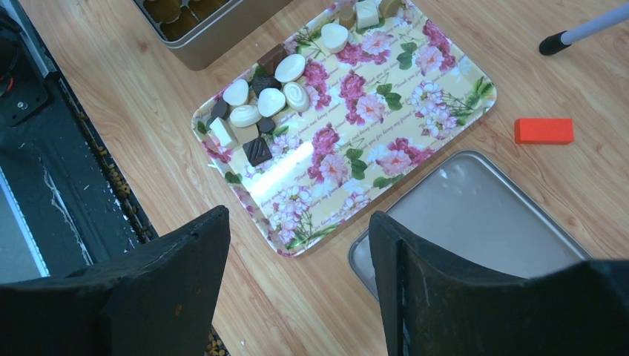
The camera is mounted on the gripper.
Sweeping across the picture rightward, which of the chocolate at <269, 61> or the red block at <538, 131> gets touched first? -> The chocolate.
If a horizontal line sweeps down the photo from its top edge, which would it touch first, the red block at <538, 131> or the chocolate at <269, 61>? -> The chocolate.
Which side of the red block at <538, 131>, right or left from the camera's view, can a gripper come in from sideways with no risk of bumping the chocolate at <269, 61>? -> Right.
